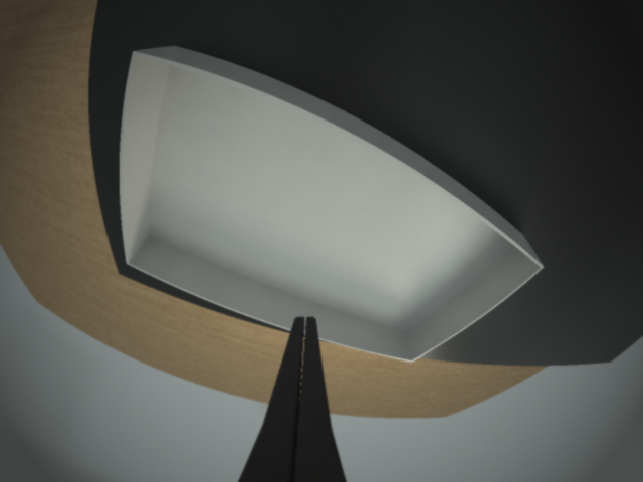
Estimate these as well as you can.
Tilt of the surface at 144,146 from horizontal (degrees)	90
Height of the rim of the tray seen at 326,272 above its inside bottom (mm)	43
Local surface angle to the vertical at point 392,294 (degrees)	90
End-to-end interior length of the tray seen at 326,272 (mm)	332
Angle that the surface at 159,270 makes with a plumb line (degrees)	1
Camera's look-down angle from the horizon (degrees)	49
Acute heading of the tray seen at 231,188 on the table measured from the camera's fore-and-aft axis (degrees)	68
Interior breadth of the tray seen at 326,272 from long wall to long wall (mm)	186
